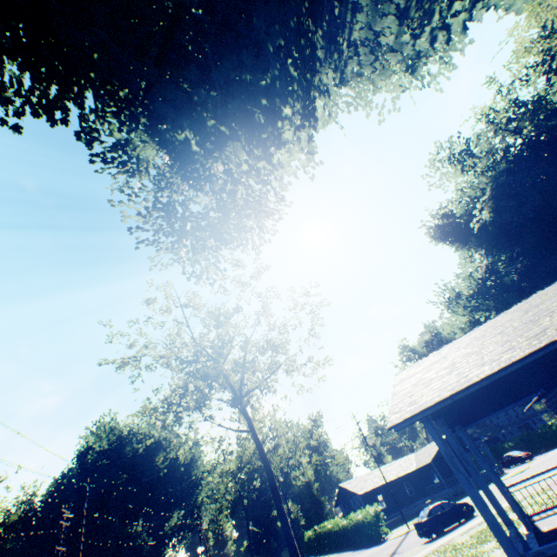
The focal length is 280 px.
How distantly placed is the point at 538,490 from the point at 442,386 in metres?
24.7

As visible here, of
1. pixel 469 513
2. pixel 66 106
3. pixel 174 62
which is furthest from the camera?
pixel 469 513

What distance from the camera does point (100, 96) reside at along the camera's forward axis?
31.3ft

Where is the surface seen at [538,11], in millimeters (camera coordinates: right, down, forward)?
(9678, -9937, 10375)

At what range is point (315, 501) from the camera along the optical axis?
6725cm

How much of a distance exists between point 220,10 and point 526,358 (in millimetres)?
17152

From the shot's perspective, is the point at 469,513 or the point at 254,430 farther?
the point at 469,513

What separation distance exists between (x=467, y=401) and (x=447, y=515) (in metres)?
21.3

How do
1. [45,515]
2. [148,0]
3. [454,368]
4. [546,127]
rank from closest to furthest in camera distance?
1. [454,368]
2. [148,0]
3. [546,127]
4. [45,515]

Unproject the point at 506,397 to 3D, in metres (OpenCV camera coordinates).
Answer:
(8.15, 4.25, 9.97)

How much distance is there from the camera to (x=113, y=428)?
48938mm

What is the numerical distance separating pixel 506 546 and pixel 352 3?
1811cm

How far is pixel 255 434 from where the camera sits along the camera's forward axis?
18.8 m

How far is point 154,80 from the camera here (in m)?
11.4

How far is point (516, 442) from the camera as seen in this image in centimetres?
4731

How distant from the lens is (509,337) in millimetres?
6875

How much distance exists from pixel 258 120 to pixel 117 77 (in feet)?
17.8

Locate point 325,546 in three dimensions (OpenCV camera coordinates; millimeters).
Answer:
(7581, 43714, 45344)

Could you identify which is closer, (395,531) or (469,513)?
(469,513)

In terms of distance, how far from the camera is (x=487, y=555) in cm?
1277

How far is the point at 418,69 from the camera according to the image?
16.4 meters

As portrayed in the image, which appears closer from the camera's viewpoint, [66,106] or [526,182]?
[66,106]

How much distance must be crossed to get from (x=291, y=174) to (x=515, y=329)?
15.6m
